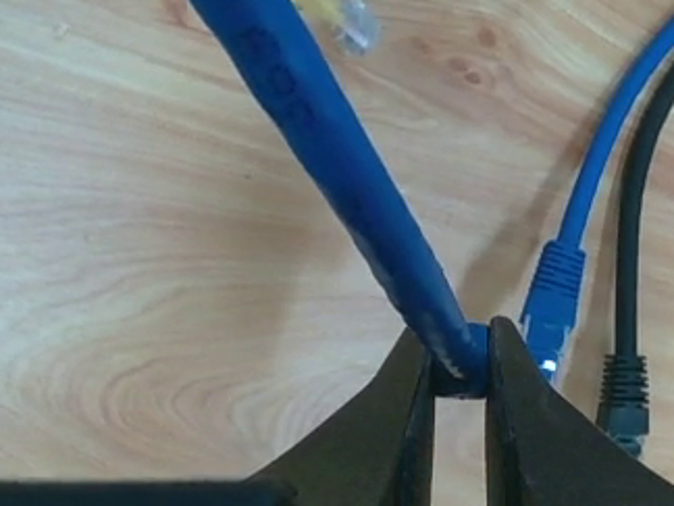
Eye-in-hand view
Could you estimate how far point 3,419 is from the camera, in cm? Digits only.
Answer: 20.4
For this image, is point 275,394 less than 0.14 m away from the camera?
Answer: no
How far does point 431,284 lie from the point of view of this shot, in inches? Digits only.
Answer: 4.0
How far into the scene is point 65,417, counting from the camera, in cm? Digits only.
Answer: 20.7
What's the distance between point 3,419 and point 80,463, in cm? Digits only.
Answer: 2.0
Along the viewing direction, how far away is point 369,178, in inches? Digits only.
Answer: 3.3
